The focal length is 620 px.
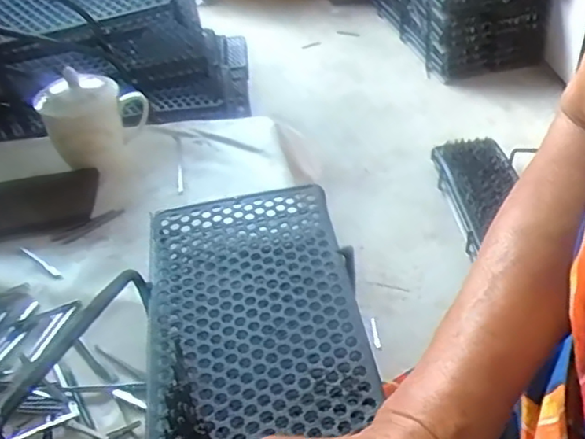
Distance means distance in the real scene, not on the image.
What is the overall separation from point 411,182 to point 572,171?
1229 mm

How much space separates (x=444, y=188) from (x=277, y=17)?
139.4 centimetres

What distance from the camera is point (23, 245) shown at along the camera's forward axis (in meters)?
0.62

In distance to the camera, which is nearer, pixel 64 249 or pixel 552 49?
pixel 64 249

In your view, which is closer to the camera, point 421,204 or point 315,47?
point 421,204

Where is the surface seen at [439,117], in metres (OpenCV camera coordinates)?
(0.420, -0.290, 1.775)

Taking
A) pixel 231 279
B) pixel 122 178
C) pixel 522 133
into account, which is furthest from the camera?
pixel 522 133

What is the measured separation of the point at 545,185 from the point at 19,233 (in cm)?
51.0

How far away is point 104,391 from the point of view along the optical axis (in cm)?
48.3

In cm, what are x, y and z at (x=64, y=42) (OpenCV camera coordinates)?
(-28.0, -21.7, 76.3)

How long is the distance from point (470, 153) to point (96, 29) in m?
0.96

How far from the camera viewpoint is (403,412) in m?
0.29

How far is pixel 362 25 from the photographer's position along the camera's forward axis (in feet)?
7.88

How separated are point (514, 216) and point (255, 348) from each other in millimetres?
188

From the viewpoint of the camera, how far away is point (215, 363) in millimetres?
411

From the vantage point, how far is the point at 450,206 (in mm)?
1447

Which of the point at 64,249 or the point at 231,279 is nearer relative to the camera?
the point at 231,279

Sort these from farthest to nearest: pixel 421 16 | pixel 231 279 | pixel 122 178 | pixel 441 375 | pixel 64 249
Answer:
pixel 421 16 → pixel 122 178 → pixel 64 249 → pixel 231 279 → pixel 441 375

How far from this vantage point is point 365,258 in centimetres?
135.1

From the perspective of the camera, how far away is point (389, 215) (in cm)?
145.1

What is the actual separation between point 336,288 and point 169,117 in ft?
1.64

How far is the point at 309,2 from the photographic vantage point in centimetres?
266.1

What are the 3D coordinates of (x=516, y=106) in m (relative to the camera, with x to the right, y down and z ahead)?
(0.637, -0.321, 1.776)
